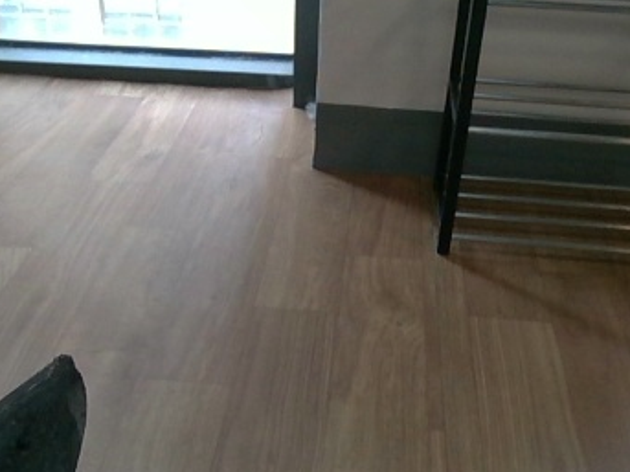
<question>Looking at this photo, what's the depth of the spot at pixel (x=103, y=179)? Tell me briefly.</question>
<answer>46.1 inches, roughly.</answer>
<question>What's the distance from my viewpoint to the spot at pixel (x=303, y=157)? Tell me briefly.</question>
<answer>48.5 inches or so.</answer>
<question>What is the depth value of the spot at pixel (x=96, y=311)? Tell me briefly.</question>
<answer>Maybe 34.5 inches.</answer>
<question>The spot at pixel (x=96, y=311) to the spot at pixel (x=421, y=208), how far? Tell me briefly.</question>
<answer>Best guess: 19.1 inches.</answer>
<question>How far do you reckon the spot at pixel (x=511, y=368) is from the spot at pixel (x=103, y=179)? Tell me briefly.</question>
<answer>About 27.8 inches apart.</answer>
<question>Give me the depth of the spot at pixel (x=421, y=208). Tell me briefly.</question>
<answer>Roughly 42.7 inches from the viewpoint.</answer>
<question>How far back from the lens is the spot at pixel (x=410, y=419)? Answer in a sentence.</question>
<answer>It's about 29.0 inches away.</answer>
